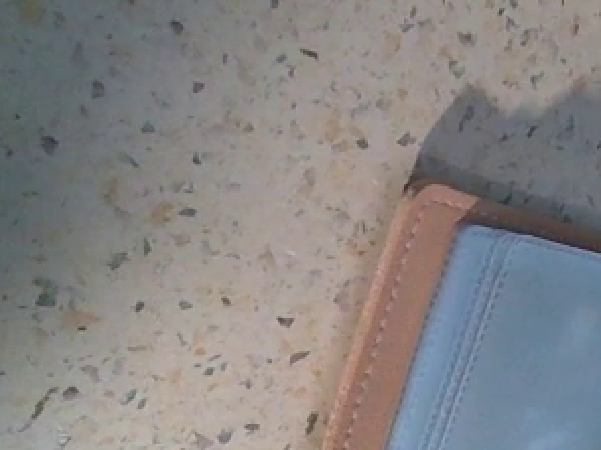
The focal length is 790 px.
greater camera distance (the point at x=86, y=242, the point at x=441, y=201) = The point at x=441, y=201
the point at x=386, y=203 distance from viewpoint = 0.139 m
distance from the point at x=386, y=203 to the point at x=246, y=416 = 0.044 m
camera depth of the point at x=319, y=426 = 0.145 m
